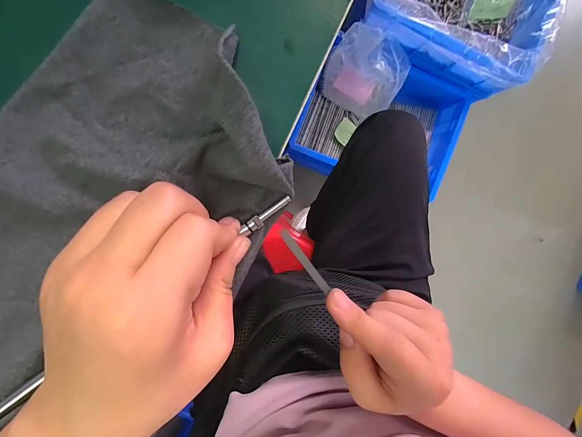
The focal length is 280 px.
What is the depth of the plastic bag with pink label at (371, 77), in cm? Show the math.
Endpoints: (389, 35), (342, 107)
Actual span ≈ 20.1 cm
Apparent span = √((389 − 342)² + (107 − 35)²) = 86 px
Distance from the camera = focal length × actual span ÷ apparent span = 280 × 20.1 ÷ 86 = 65.4 cm
